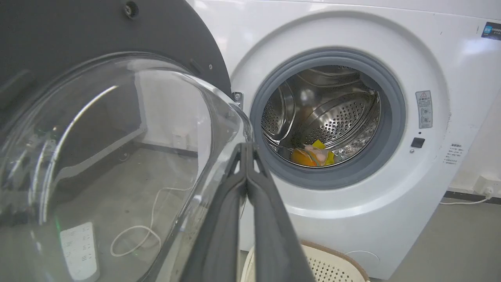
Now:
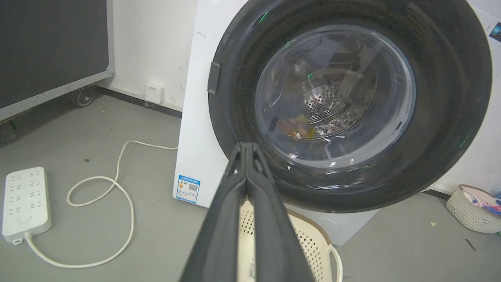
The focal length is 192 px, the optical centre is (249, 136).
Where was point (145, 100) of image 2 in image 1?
[173, 148]
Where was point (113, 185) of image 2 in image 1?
[149, 232]
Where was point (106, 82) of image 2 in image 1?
[141, 137]
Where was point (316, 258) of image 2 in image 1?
out of view
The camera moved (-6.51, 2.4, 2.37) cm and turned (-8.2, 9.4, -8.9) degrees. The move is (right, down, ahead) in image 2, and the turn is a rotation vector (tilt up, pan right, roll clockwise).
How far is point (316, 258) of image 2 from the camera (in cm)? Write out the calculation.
Match in image 1: out of view, so can't triangulate
Depth ~ 53.3 cm
